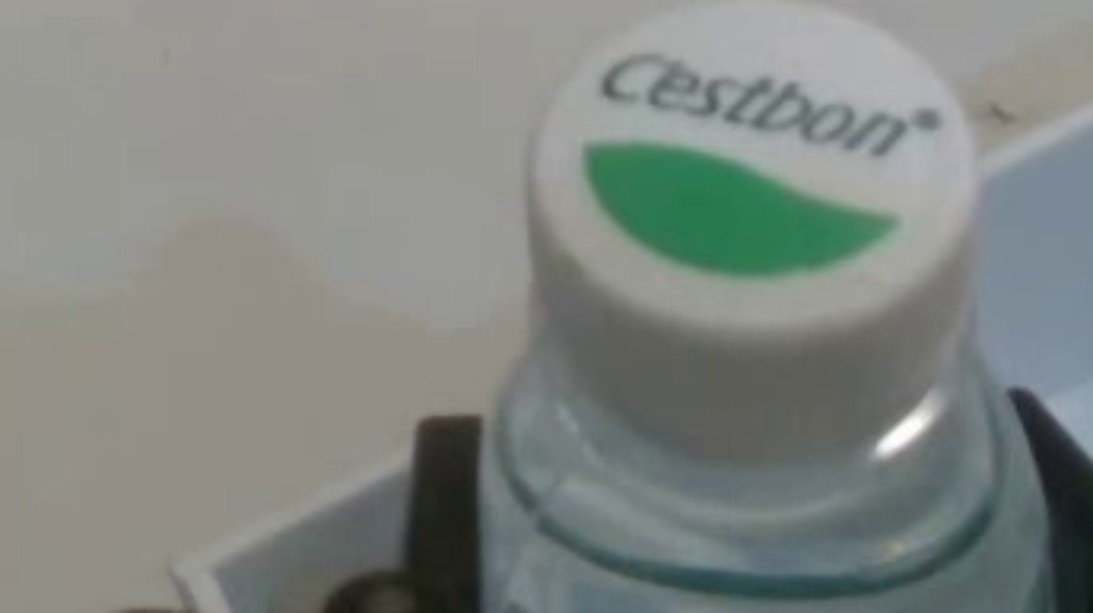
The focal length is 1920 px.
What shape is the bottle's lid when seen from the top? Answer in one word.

Round

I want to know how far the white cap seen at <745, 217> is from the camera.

Around 13.9 centimeters.

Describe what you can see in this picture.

A clear bottle with a white Cestbon cap stands in the foreground, with dark pieces on both sides of it. Behind it are a plain pale surface and some bluish-grey panels with light edges. The picture is a little blurry.

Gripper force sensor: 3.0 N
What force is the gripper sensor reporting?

The gripper sensor is reporting 3.0 N.

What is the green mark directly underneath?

The printed brand name

